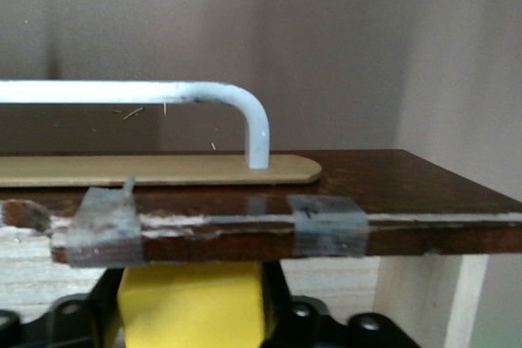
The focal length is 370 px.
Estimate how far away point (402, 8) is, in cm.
26.6
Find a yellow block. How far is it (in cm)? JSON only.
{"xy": [192, 316], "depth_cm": 12.7}
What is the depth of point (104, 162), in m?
0.131
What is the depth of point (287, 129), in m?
0.286
